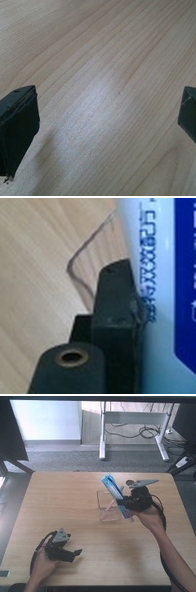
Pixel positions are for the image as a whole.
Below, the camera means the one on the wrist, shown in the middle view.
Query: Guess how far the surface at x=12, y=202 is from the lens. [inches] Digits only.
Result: 14.7
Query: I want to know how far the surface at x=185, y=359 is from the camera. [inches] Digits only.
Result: 3.2
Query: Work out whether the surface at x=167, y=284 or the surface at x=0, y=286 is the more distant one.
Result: surface at x=0, y=286
